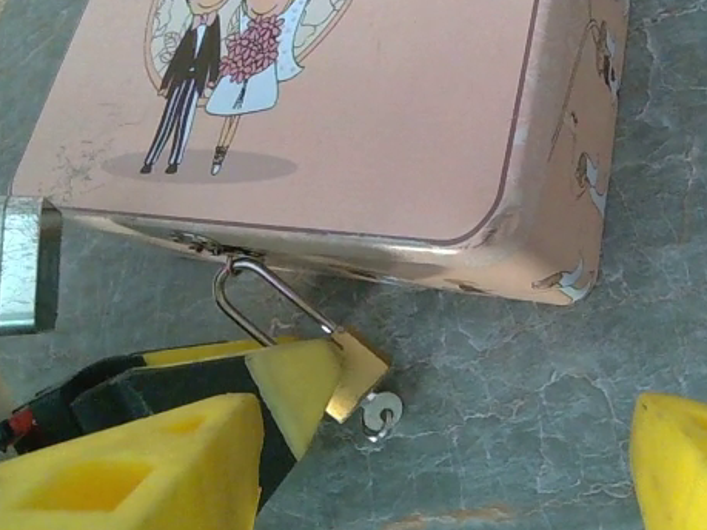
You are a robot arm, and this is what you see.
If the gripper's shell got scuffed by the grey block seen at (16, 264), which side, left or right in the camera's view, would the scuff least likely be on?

Right.

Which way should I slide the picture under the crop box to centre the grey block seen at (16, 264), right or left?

Right.

